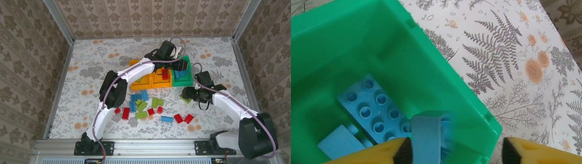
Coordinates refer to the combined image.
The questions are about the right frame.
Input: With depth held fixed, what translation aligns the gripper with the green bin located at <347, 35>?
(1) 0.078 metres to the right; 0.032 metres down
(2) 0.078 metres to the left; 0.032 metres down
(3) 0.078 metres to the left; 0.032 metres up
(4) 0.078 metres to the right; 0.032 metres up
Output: (3) 0.078 metres to the left; 0.032 metres up
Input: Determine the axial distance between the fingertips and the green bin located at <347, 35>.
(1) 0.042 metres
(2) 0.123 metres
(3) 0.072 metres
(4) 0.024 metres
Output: (3) 0.072 metres
